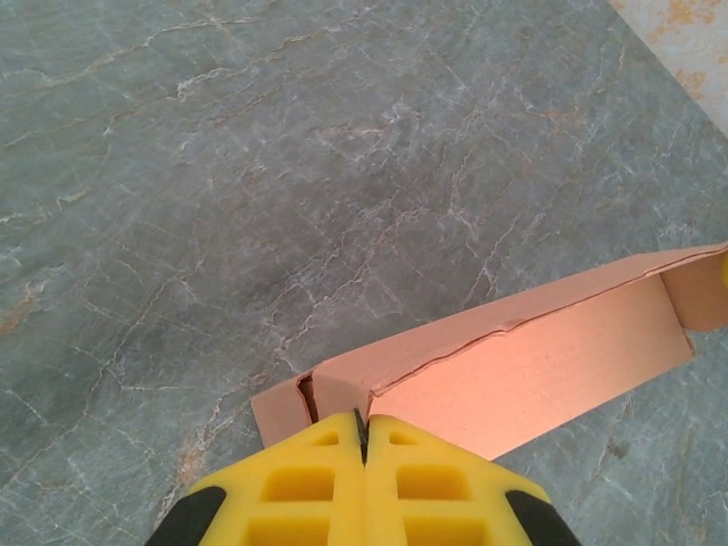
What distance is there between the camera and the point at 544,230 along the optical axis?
0.32 metres

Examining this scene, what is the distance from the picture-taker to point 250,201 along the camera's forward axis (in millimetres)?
251

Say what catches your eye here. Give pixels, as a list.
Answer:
- long wall [478, 323]

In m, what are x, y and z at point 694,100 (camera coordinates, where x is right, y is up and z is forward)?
(0.347, 0.179, 0.458)

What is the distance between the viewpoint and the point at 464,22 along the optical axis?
1.257ft

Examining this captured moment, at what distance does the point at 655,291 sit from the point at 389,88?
0.747 ft

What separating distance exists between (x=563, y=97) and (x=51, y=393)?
1.377 feet

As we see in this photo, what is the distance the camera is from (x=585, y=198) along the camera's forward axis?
34.3 cm

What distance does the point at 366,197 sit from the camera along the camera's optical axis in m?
0.28

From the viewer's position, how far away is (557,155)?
0.35 m

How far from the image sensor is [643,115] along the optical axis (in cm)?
41.7

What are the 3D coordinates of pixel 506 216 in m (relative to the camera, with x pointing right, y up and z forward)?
(0.103, 0.040, 0.309)

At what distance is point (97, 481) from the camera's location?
0.18 meters

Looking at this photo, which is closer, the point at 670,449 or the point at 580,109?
the point at 670,449

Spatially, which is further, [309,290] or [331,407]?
[309,290]

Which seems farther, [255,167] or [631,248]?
[631,248]

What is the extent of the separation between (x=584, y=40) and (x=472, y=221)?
281 millimetres

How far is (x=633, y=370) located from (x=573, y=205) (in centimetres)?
21.1
